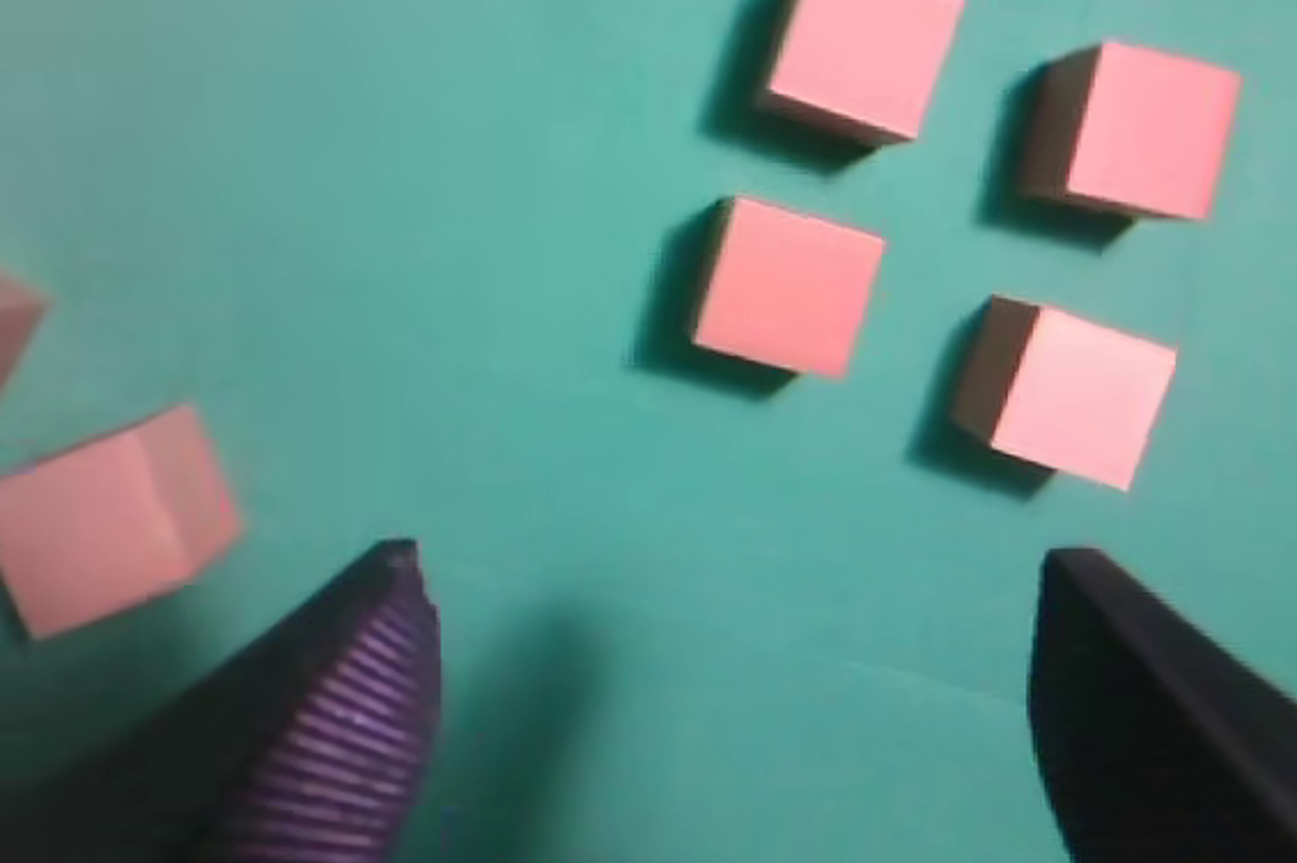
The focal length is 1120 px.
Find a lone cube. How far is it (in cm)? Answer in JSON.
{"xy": [111, 515], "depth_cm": 20.5}
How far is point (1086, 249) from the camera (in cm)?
24.9
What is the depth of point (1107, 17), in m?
0.25
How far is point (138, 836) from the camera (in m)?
0.07
